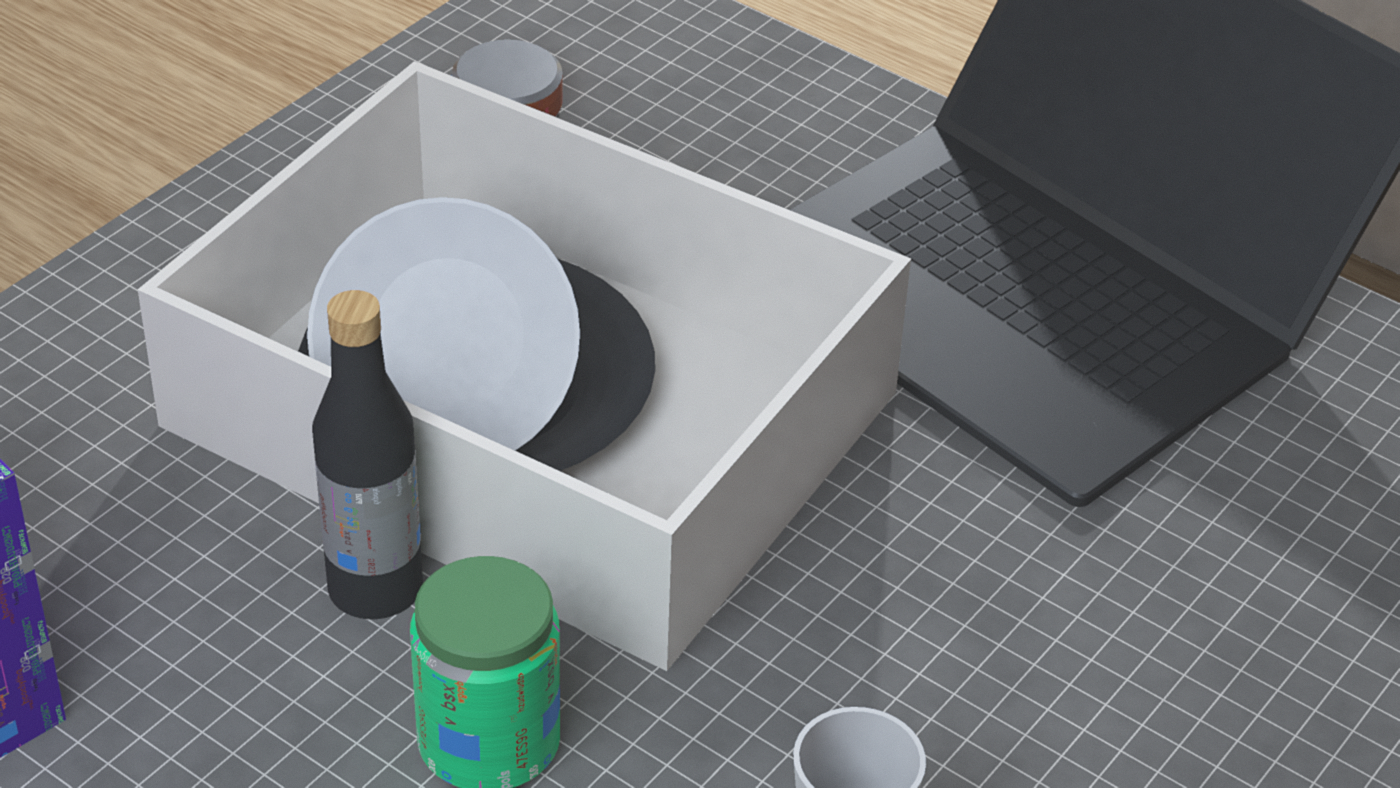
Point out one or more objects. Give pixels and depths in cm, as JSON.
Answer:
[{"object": "plate", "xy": [461, 313], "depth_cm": 168.5}, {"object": "laptop", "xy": [1125, 219], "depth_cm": 187.3}]

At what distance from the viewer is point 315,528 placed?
65.01 inches

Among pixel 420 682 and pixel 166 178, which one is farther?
pixel 166 178

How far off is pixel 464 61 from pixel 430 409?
0.39m

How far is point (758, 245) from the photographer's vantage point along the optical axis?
1.74 m

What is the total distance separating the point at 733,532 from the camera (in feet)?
5.19

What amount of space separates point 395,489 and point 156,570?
0.19m

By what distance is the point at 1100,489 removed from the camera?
1688mm

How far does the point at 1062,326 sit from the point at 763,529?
12.02 inches

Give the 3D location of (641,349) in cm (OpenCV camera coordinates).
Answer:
(-4.0, -3.0, 175.4)

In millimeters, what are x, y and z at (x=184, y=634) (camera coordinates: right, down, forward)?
(-318, 148, 1581)

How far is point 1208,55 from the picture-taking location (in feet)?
6.04

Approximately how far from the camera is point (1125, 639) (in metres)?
1.60

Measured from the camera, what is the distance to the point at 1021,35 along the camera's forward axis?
193.0 centimetres

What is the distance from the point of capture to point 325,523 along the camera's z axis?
5.104 feet

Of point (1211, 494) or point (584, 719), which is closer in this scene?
point (584, 719)

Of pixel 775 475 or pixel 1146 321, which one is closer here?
pixel 775 475

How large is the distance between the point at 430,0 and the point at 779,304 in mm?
1541
